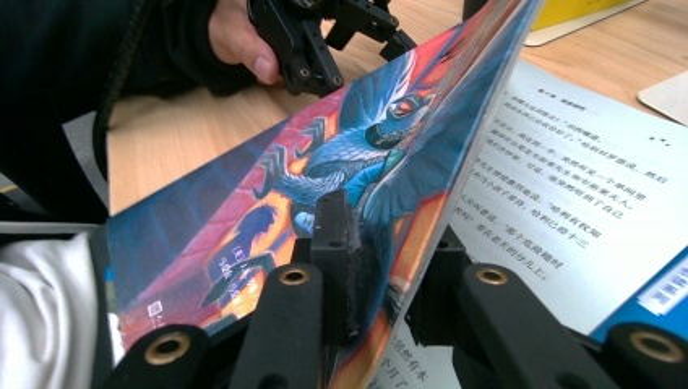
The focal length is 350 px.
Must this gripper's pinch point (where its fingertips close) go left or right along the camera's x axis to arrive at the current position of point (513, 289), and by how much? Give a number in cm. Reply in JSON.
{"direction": "right", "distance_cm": 2.3}

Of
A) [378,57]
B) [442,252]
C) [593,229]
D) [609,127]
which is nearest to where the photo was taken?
[442,252]

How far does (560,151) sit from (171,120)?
0.294 metres

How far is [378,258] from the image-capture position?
88 mm

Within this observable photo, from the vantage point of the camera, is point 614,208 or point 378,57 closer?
point 614,208

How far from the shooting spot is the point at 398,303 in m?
0.075

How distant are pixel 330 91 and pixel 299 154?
0.230 feet

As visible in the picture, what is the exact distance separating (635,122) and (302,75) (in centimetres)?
21.2

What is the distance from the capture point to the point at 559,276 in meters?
0.167

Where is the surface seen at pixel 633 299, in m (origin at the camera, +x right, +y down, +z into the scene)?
(0.129, 0.046, 0.155)

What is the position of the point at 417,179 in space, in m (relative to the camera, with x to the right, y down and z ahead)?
(0.019, -0.004, 0.091)

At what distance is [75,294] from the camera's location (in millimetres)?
230

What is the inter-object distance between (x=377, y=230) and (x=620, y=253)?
14.6cm

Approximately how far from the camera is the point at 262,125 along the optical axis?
27.5cm

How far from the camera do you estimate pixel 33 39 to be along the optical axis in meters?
0.264

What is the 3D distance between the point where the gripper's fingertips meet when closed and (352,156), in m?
0.056

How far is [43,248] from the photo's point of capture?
262 mm

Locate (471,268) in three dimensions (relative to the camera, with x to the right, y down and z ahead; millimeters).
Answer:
(27, 16, 74)

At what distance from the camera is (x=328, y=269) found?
0.077 metres

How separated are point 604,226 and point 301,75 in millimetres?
189

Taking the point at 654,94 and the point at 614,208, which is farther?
the point at 654,94

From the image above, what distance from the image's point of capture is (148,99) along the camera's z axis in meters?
0.326

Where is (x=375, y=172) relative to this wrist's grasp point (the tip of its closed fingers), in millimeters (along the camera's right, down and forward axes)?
(4, -15, 23)

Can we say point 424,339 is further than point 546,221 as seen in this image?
No

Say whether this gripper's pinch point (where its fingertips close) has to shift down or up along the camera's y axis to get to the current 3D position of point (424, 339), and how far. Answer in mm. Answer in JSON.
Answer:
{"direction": "down", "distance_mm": 27}

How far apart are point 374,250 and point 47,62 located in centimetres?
33.0

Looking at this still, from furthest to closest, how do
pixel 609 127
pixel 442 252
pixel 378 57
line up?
pixel 378 57 > pixel 609 127 > pixel 442 252
